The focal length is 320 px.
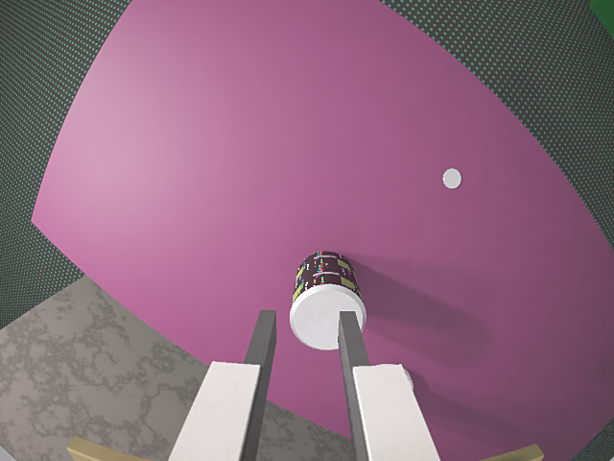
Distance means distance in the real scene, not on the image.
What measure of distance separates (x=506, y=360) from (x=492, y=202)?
277 mm

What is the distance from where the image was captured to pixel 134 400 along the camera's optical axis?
21.67 inches

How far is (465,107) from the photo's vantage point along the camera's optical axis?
34.0 centimetres

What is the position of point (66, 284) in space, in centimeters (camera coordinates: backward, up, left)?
(-126.8, -27.5, 122.1)

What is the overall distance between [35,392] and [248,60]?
68.5 cm

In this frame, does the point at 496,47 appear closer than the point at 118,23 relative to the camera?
No

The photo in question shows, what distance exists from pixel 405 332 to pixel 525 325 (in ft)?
0.702

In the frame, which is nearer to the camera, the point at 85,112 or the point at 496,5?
the point at 85,112

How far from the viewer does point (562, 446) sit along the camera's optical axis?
0.503 m

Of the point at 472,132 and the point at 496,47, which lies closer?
the point at 472,132

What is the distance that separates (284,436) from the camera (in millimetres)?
730

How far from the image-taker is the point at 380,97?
0.343 meters

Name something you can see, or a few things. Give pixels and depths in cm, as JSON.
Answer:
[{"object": "coin", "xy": [452, 178], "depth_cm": 36.0}, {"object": "can", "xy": [324, 299], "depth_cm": 28.5}]

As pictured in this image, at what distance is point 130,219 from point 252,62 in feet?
0.853

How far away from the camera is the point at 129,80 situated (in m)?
0.342

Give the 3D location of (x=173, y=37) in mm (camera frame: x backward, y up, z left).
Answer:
(-328, 247, 172)

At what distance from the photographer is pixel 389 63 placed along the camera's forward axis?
0.332 m

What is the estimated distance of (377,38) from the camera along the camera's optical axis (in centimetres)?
32.5
